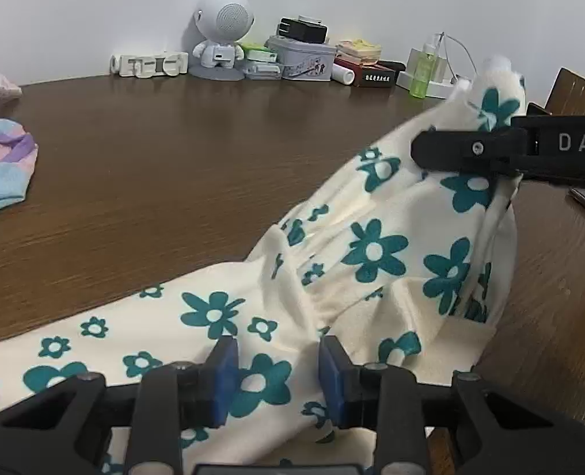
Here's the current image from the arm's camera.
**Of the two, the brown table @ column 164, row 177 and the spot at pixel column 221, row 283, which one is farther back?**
The brown table @ column 164, row 177.

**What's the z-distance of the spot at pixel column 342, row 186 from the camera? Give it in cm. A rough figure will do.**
22 centimeters.

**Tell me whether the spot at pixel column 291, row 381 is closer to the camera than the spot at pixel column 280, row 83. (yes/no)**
Yes.

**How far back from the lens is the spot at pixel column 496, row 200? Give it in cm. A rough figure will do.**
17 centimeters.

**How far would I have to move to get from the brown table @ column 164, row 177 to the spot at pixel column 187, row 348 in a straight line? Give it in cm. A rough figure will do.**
18 centimeters.

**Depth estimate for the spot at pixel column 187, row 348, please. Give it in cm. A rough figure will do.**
16 centimeters.

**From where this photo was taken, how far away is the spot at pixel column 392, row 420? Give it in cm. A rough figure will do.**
8 centimeters.

